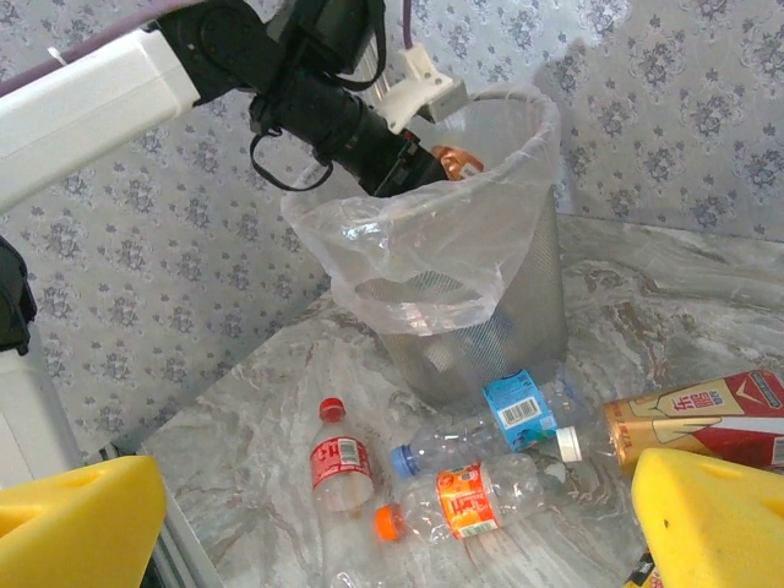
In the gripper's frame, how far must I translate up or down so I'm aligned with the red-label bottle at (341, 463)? Down by 284 mm.
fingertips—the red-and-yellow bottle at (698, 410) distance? Approximately 386 mm.
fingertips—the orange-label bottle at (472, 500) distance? Approximately 353 mm.
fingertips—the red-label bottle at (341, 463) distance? Approximately 410 mm.
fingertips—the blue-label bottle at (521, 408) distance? Approximately 378 mm.
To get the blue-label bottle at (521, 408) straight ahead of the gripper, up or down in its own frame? Down.
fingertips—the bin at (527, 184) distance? Approximately 329 mm.
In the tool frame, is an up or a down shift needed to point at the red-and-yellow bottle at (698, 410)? Down.
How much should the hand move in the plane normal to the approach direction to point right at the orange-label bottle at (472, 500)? Right by 67 mm; down by 263 mm.
